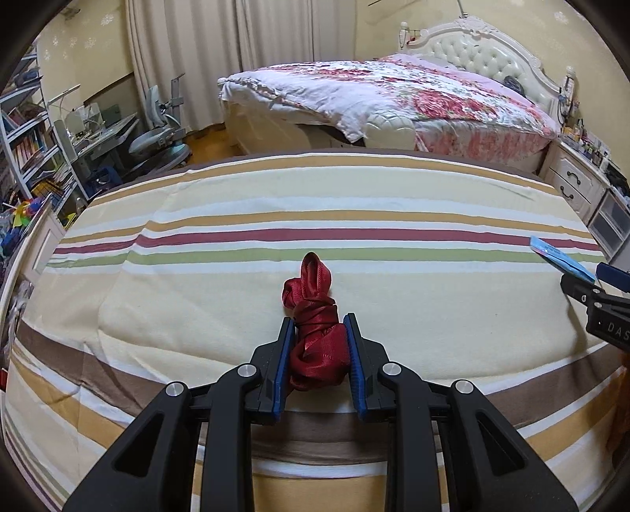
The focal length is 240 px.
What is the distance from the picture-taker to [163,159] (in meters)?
1.581

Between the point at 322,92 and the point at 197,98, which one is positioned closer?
the point at 322,92

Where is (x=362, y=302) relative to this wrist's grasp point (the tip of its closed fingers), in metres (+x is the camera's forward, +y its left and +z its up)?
(0.005, -0.025, 0.013)

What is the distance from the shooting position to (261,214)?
0.189m

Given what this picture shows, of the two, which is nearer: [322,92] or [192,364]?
[192,364]

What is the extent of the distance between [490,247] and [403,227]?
7.5 cm

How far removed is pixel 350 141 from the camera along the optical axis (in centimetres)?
39.7

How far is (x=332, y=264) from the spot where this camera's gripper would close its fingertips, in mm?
43

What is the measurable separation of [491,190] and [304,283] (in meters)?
0.234

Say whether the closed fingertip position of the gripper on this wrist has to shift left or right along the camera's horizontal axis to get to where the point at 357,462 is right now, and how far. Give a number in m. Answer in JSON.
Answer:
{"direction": "right", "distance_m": 0.018}

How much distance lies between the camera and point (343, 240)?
16.6cm

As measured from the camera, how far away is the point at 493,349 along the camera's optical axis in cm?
10.7

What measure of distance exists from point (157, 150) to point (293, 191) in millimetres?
2030

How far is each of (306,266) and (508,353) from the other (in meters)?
0.132

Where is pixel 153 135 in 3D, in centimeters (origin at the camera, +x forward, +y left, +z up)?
(137.3, 130.5, 102.1)

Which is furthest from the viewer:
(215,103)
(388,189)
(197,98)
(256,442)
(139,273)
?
(215,103)

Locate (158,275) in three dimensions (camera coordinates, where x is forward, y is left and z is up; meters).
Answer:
(0.154, 0.121, -0.008)

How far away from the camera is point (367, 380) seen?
0.071m

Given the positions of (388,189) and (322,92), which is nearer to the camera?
(388,189)

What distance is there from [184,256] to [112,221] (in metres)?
0.164

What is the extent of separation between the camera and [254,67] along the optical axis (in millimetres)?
1782

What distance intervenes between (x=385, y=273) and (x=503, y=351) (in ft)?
0.302

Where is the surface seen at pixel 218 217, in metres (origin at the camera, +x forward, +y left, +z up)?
(0.191, 0.085, 0.040)

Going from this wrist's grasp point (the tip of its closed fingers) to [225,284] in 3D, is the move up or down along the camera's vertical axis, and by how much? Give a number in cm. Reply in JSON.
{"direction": "up", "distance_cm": 2.2}

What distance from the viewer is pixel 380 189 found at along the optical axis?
0.671ft

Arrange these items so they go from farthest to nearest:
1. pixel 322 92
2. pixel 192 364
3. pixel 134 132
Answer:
pixel 134 132 → pixel 322 92 → pixel 192 364

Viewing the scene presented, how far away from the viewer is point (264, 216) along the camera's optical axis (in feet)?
0.612
